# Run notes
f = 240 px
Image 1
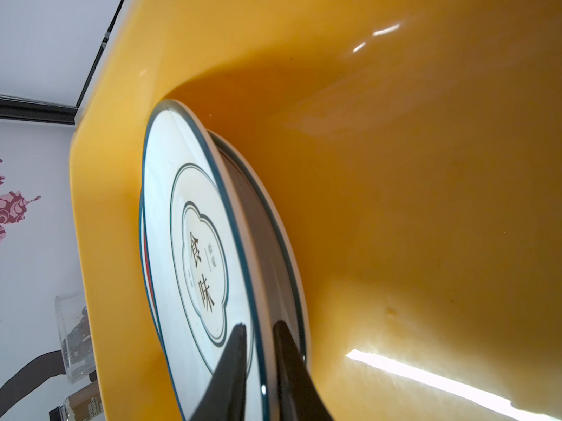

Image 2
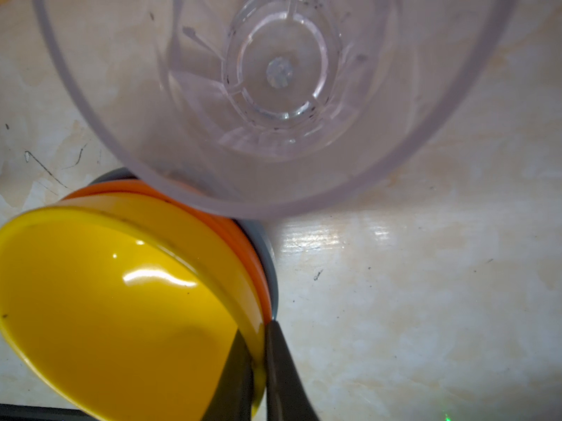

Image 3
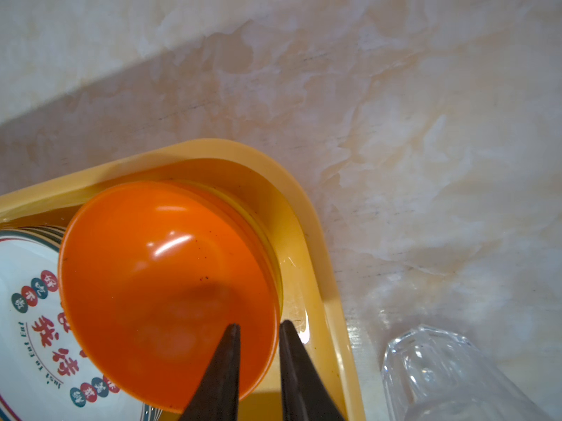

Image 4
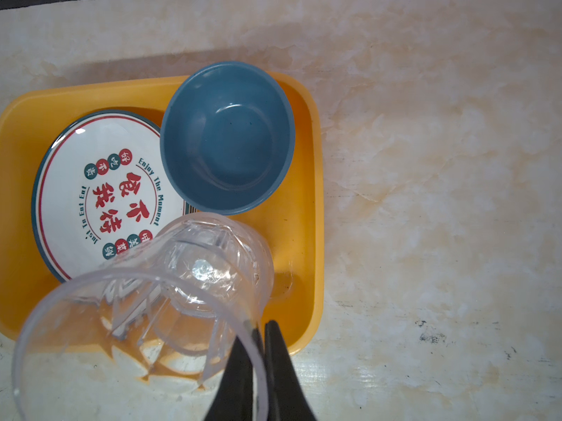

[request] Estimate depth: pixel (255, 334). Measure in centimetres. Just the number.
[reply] 8.6
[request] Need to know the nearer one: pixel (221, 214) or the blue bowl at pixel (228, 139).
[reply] pixel (221, 214)
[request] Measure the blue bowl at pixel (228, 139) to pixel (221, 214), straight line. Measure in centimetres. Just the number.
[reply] 7.7
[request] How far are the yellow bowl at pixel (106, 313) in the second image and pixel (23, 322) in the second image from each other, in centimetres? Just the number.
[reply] 3.2
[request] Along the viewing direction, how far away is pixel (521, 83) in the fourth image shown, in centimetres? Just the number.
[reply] 28.0
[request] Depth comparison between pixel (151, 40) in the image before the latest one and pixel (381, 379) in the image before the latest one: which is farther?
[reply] pixel (381, 379) in the image before the latest one
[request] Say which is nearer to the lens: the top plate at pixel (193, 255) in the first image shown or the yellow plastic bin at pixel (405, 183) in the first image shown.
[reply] yellow plastic bin
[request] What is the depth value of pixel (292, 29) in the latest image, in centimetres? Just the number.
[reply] 29.0
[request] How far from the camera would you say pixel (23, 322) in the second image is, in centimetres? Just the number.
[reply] 9.3
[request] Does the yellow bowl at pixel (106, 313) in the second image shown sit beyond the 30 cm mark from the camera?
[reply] No
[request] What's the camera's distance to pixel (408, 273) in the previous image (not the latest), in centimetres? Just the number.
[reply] 17.3
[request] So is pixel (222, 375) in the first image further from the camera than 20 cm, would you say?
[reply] No
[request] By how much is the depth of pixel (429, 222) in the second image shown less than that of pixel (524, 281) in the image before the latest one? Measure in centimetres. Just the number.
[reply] 2.5
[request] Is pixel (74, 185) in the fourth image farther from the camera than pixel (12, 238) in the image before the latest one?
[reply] Yes
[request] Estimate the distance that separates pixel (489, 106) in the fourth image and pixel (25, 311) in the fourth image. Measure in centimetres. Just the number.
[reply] 56.1
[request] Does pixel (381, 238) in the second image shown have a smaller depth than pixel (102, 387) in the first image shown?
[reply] Yes
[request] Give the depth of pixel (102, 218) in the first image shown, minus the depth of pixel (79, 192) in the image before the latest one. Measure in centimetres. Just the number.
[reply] 9.2
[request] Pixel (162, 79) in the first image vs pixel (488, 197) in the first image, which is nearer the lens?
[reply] pixel (488, 197) in the first image
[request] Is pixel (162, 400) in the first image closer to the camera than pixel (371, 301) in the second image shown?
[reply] No
